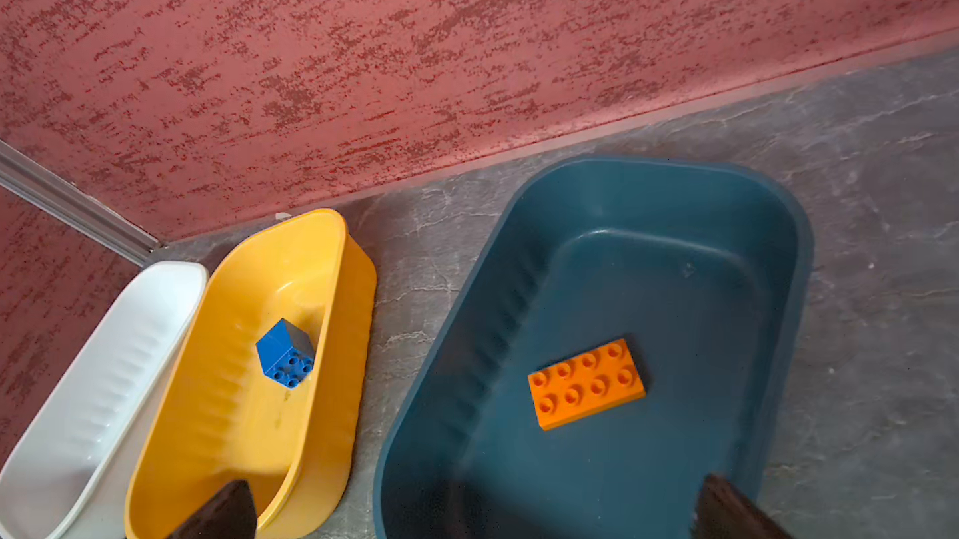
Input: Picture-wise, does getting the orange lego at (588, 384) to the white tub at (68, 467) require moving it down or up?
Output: down
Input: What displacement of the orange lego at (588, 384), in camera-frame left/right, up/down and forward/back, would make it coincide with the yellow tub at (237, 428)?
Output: left 27.2cm, down 7.2cm and forward 12.9cm
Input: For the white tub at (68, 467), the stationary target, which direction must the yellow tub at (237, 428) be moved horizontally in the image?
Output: left
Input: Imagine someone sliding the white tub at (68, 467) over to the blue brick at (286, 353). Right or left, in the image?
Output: right
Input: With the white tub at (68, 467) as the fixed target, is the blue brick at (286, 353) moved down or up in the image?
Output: down
